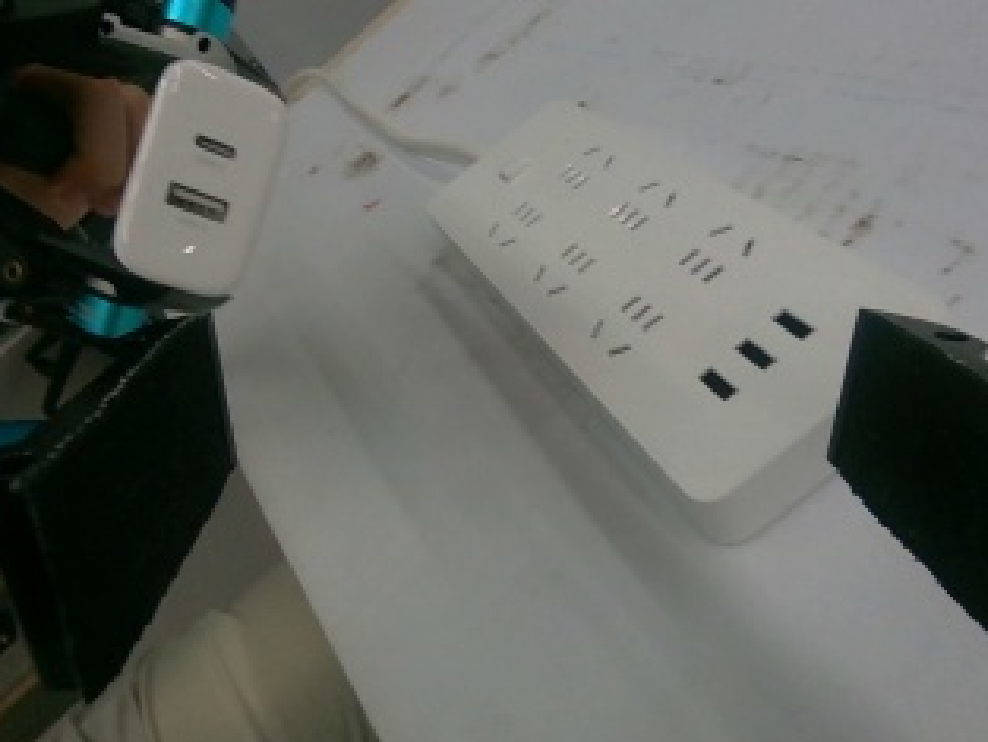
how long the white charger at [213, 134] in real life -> approx. 4.7 cm
